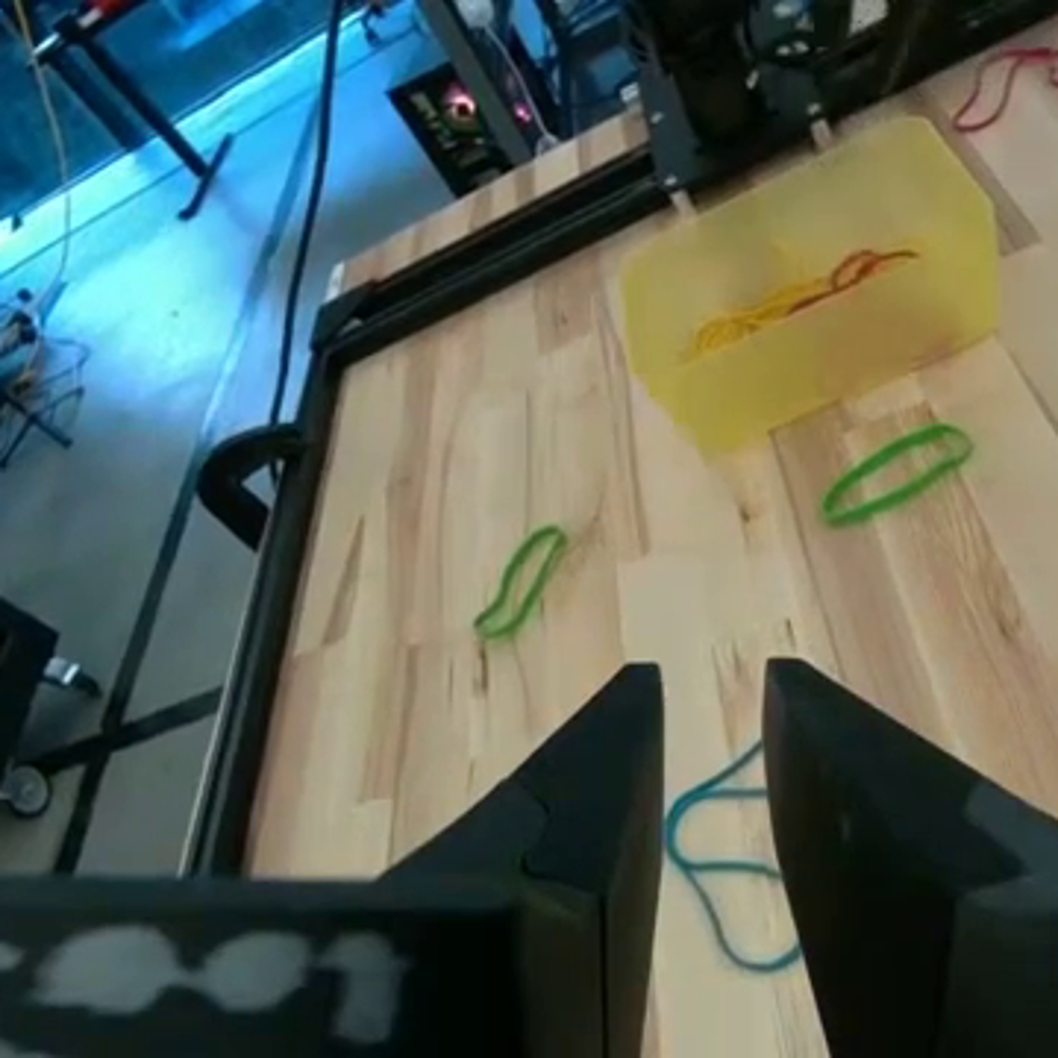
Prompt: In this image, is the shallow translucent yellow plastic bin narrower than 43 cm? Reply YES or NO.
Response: YES

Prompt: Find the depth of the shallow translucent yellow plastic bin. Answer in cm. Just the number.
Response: 53.9

